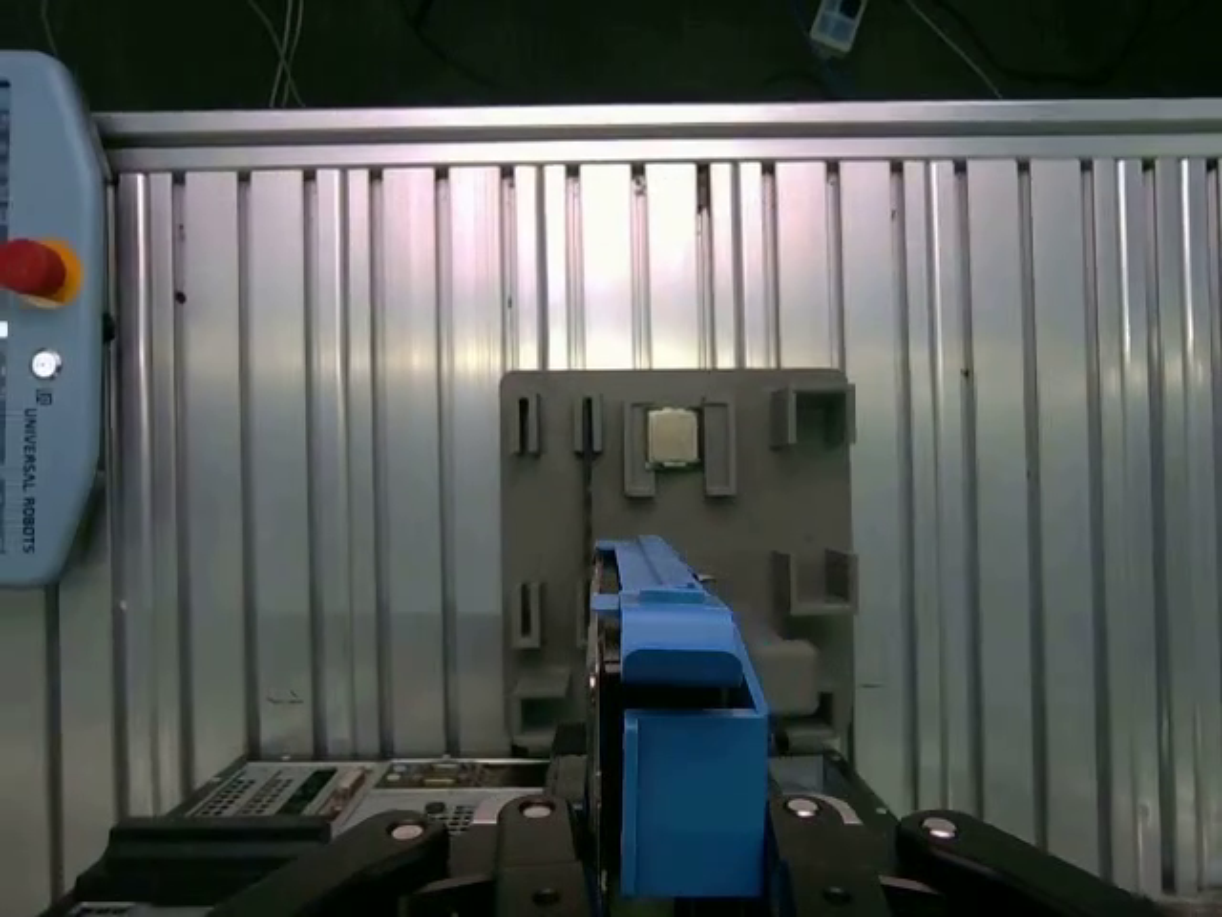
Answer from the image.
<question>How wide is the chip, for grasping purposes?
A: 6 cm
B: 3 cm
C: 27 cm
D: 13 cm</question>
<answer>B</answer>
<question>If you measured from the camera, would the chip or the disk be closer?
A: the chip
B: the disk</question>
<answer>B</answer>
